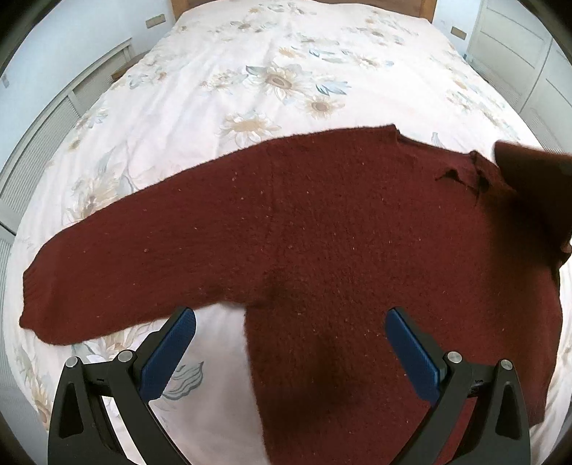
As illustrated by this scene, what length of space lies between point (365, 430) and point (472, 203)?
0.965 ft

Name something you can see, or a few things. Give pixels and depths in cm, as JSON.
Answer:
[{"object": "maroon sweater", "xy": [324, 234], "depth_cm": 20.3}]

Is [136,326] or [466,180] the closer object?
[136,326]

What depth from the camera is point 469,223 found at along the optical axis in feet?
0.69

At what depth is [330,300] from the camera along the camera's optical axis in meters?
0.18

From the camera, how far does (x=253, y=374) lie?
0.510 ft

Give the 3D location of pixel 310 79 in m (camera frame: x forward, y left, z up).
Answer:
(0.357, -0.045, 0.295)

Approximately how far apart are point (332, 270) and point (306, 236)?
0.04 metres

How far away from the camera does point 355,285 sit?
0.602ft

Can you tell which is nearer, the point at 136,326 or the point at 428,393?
the point at 428,393

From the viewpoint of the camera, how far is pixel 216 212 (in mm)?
211

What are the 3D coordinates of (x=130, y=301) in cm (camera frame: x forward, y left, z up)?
(17.3, 15.2, -6.5)

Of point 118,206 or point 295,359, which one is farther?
point 118,206

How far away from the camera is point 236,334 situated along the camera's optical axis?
17.5 cm

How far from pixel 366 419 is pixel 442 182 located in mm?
280

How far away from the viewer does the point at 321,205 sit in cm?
21.7

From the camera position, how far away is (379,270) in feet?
0.62

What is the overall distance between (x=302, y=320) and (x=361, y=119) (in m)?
0.29
